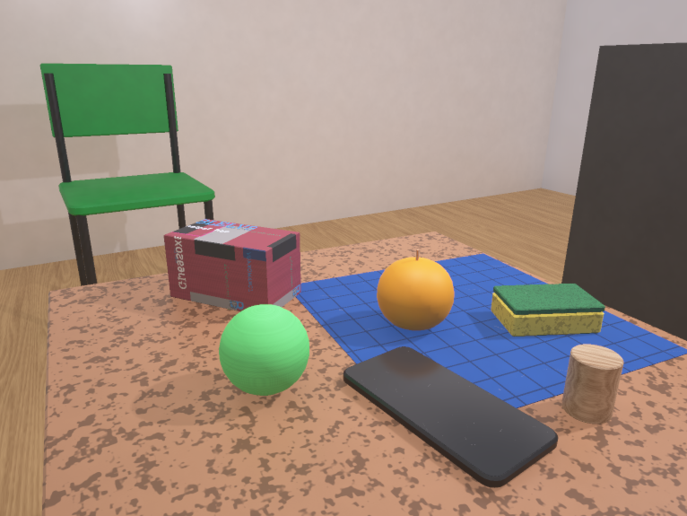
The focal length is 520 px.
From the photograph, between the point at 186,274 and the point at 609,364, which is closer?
the point at 609,364

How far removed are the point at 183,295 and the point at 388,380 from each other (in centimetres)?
25.9

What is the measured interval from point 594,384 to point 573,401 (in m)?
0.022

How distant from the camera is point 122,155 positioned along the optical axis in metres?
2.420

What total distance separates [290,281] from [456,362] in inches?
7.64

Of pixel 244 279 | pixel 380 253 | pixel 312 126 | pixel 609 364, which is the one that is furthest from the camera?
pixel 312 126

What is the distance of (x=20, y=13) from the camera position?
2076 mm

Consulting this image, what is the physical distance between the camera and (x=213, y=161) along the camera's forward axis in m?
2.645

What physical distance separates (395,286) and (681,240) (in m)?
0.561

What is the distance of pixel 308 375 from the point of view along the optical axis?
1.375 feet

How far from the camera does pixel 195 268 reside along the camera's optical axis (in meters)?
0.532

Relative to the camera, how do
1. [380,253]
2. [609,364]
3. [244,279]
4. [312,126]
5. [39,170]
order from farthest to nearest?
1. [312,126]
2. [39,170]
3. [380,253]
4. [244,279]
5. [609,364]

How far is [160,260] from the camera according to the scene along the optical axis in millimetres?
2432

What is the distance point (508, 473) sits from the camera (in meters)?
0.307

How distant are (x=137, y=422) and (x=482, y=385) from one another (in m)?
0.254

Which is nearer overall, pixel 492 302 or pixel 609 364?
pixel 609 364

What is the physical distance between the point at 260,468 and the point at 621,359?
0.825 ft

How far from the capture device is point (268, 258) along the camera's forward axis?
497mm

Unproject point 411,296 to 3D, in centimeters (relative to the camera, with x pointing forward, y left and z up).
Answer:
(45.5, -5.9, -3.3)

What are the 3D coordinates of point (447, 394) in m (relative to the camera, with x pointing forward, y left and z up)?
(0.381, -0.075, -0.099)

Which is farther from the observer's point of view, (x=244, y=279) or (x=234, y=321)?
(x=244, y=279)

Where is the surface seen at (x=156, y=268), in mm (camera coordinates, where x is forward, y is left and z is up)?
(2334, 831, -48)

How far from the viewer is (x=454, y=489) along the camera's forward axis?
0.306 metres
